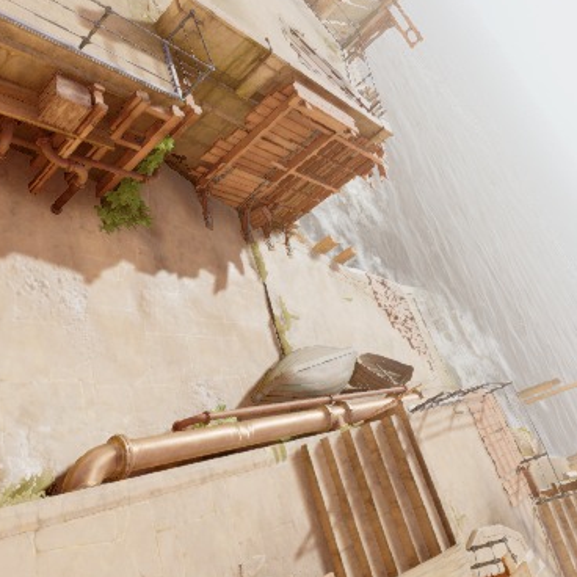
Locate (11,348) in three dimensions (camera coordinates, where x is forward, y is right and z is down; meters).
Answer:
(9.14, -4.54, 0.96)

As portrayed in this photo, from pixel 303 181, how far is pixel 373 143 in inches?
106

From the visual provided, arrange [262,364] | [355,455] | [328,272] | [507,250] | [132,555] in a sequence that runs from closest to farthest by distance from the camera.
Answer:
[132,555] < [355,455] < [262,364] < [328,272] < [507,250]

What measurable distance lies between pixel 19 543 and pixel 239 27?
33.4 ft

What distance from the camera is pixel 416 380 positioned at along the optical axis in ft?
80.1

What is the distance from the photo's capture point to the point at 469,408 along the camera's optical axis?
14.2m

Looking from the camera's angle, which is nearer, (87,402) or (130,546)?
(130,546)

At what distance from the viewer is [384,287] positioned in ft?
87.0

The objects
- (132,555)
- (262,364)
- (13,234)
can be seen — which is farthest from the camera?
(262,364)

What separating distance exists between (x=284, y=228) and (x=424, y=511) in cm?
1114

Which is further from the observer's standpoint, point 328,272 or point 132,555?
point 328,272

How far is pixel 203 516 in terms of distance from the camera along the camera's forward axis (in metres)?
8.58

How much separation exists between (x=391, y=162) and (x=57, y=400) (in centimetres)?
4010

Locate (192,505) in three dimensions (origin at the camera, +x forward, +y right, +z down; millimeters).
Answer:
(8538, -1469, 3433)

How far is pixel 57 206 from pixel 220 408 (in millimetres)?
5565

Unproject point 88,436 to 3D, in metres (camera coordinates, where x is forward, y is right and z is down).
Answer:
(9.51, -3.42, 2.55)

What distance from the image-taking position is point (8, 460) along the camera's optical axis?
8.28m

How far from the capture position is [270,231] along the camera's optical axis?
695 inches

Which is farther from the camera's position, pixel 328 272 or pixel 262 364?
pixel 328 272

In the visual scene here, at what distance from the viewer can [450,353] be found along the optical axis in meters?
31.0

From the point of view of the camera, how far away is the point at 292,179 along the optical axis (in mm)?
16263

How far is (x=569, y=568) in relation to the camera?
1357cm

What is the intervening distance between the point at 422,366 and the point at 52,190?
20559 millimetres
